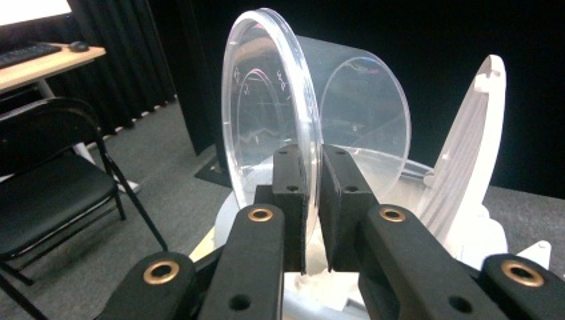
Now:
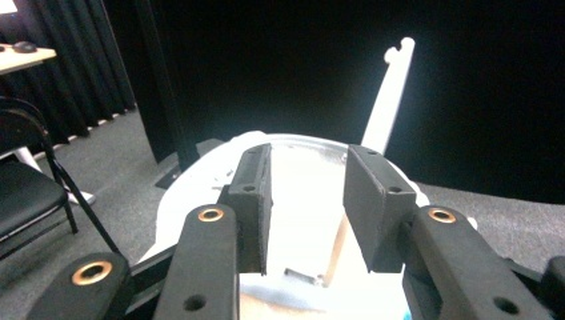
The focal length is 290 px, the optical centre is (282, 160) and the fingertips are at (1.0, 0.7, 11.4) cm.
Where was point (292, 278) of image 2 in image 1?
[352, 310]
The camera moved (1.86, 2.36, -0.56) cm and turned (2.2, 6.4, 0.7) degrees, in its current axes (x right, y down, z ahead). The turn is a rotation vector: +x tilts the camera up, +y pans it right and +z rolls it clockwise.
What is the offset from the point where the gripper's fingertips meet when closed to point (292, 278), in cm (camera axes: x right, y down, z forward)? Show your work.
Same point in image 1: (352, 310)
Lens distortion: small
Without the rotation = (352, 310) rotated by (-2.2, -6.4, -0.7) degrees = (321, 320)
Disparity in y = 320 − 278 = 42 px
Pixels from centre = 320 − 160 = 160 px
Depth = (focal length × move down − pixels from centre × move ahead) ÷ disparity = (290 × 2.36 − 160 × (-0.56)) ÷ 42 = (684.4 − (-89.6)) ÷ 42 = 774 ÷ 42 = 18.4 cm
Right of the camera = (x − centre x) × depth ÷ focal length = (292 − 282) × 18.4 ÷ 290 = 0.6 cm
Down from the camera = (y − centre y) × depth ÷ focal length = (278 − 160) × 18.4 ÷ 290 = 7.5 cm
Offset = (right, down, depth) − fingertips = (0.6, 7.5, 18.4) − (1.0, 0.7, 11.4) = (-0.4, 6.8, 7.0) cm
Between the fingers? no
